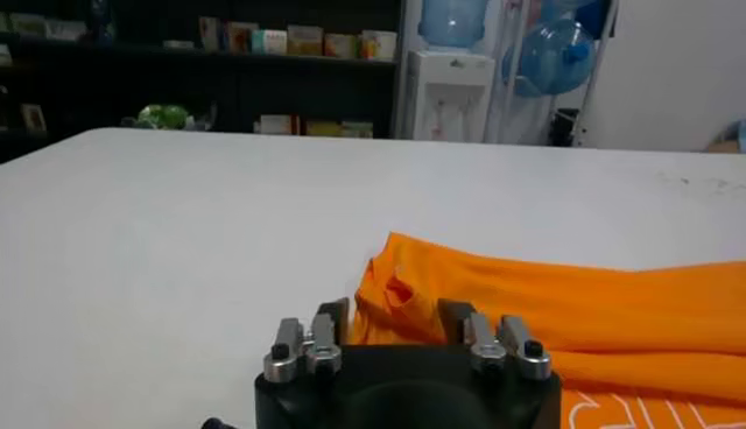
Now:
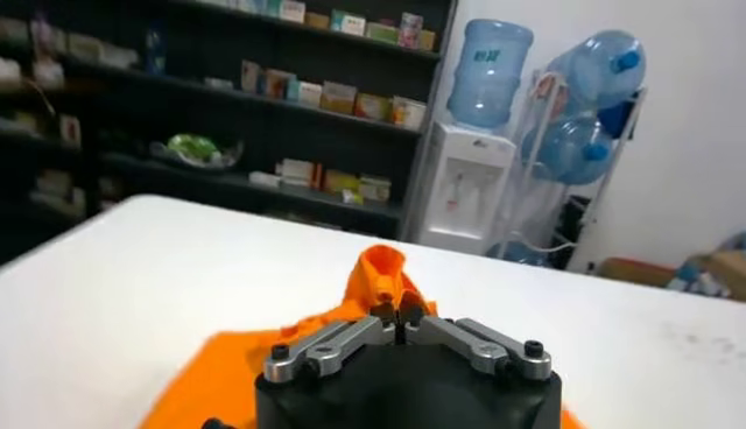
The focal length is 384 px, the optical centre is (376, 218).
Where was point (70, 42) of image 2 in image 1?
[12, 23]
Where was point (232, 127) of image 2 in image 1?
[202, 91]
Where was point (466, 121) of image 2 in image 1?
[440, 43]
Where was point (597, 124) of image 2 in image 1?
[577, 24]
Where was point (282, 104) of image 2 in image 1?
[248, 56]
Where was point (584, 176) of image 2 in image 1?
[569, 82]
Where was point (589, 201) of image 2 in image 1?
[576, 111]
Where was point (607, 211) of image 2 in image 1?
[596, 118]
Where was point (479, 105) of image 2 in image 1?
[451, 22]
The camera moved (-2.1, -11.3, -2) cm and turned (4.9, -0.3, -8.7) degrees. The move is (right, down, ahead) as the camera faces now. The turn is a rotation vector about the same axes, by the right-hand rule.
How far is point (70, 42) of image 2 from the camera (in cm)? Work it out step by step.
Match in image 1: (12, 23)
Lens distortion: small
Corrected for the turn = (12, 23) rotated by (-4.9, 0.3, 8.7) degrees = (61, 14)
Shift in y = 14 - 42 = -28 px
Pixels from centre = 14 - 218 = -204 px
Depth = (focal length × move down - pixels from centre × move ahead) / shift = (384 × (-11.3) - (-204) × (-2)) / (-28) = (-4339.2 - 408) / (-28) = -4747.2 / (-28) = 169.5 cm
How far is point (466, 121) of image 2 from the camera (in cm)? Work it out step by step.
Match in image 1: (440, 43)
Lens distortion: small
Corrected for the turn = (440, 43) rotated by (-4.9, 0.3, 8.7) degrees = (462, 92)
Shift in y = 92 - 121 = -29 px
Pixels from centre = 92 - 218 = -126 px
Depth = (focal length × move down - pixels from centre × move ahead) / shift = (384 × (-11.3) - (-126) × (-2)) / (-29) = (-4339.2 - 252) / (-29) = -4591.2 / (-29) = 158.3 cm
